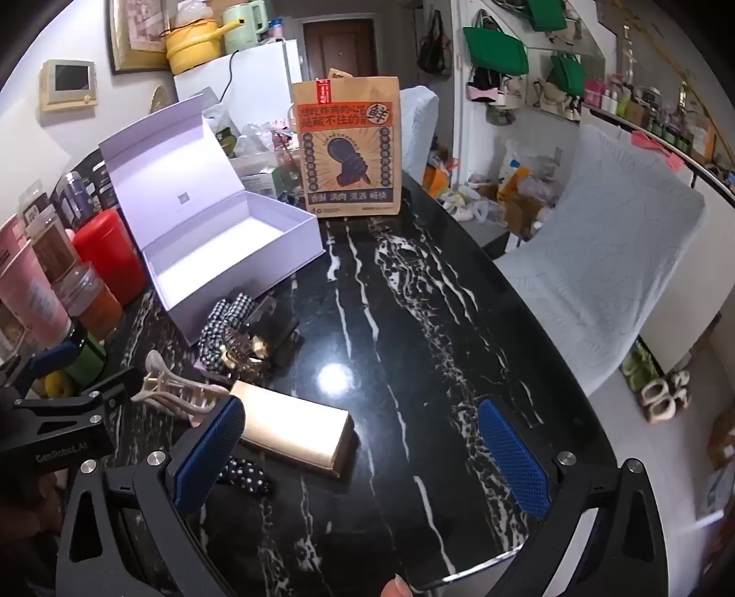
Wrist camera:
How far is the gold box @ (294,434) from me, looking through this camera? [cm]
18.1 cm
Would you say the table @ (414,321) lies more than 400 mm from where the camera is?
no
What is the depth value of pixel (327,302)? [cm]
32.2 cm
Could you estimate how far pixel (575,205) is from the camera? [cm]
58.2 cm
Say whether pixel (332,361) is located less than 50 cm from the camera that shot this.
yes
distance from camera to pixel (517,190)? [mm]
1626 mm
